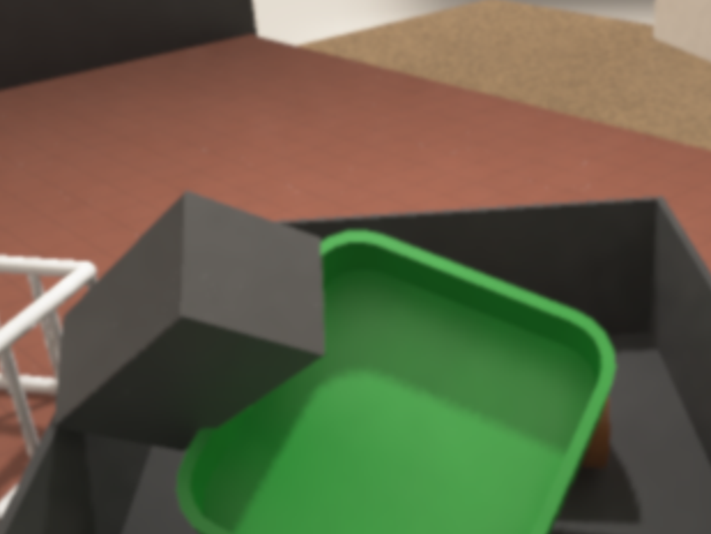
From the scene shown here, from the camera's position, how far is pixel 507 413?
61.6 cm

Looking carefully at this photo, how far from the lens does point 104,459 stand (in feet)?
2.15

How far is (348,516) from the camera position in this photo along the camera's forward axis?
593 mm

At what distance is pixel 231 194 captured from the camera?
4.063 ft

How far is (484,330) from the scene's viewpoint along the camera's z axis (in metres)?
0.65

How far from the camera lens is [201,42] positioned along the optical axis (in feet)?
6.37

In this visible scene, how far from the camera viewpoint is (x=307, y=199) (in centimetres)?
120.5

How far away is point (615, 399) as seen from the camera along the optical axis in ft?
2.51
